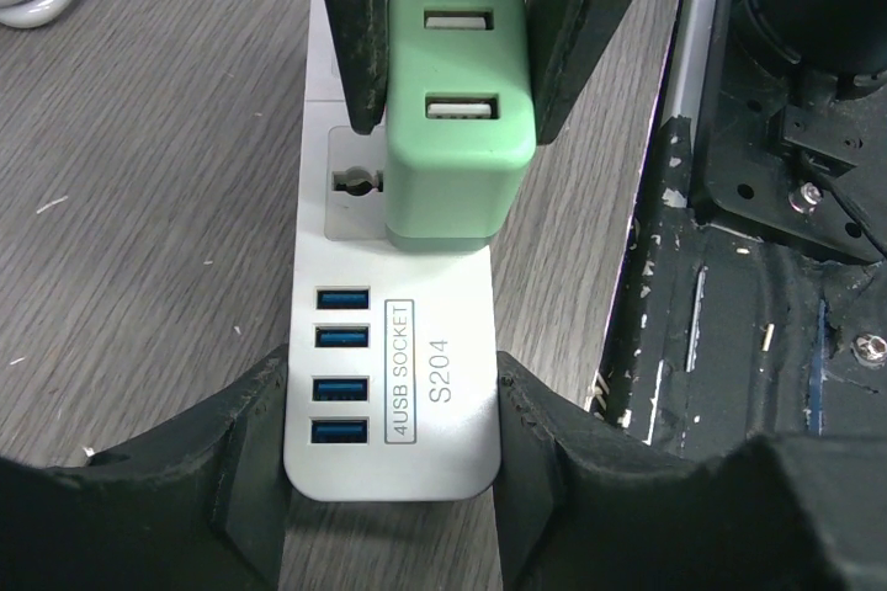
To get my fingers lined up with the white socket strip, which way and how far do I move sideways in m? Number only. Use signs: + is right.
0.010

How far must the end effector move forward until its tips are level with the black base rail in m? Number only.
0.030

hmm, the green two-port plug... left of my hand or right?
right

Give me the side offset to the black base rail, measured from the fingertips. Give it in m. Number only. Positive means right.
0.126

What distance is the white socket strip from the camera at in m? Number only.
0.119

